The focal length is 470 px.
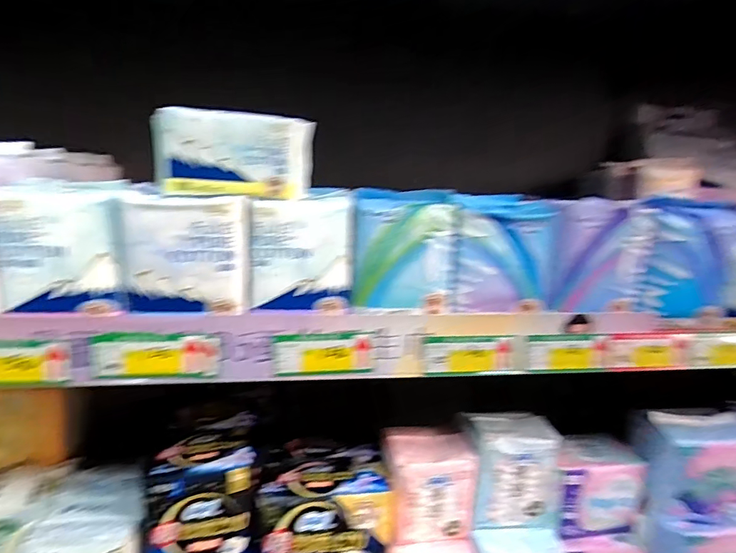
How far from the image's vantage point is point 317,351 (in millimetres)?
414

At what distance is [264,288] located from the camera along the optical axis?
41.8 centimetres

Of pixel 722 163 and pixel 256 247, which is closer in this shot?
pixel 256 247

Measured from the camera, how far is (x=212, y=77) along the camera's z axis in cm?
79.5

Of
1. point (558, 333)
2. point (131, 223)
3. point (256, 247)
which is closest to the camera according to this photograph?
point (131, 223)

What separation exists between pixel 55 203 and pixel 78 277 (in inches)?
2.37

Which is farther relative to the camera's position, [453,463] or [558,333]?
[453,463]

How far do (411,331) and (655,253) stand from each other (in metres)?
0.248

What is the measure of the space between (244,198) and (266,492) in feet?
1.032

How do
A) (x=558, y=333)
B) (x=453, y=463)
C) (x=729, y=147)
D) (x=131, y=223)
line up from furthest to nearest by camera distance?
(x=729, y=147) > (x=453, y=463) > (x=558, y=333) > (x=131, y=223)

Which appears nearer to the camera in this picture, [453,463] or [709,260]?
[709,260]

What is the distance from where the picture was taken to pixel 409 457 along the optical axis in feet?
1.727

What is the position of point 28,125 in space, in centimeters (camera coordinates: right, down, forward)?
(-52.7, -23.5, 73.4)

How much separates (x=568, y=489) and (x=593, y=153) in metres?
0.508

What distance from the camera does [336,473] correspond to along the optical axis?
52.5 cm

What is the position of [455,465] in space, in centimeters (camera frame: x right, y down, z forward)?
(9.9, 21.5, 53.1)

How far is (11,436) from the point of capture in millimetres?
590

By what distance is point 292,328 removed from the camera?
41.0 centimetres

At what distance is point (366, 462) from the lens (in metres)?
0.569

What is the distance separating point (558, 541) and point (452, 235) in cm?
39.8

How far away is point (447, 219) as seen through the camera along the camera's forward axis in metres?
0.424

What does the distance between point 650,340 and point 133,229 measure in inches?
19.13

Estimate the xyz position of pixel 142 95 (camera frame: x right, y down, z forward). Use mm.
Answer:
(-370, -296, 774)
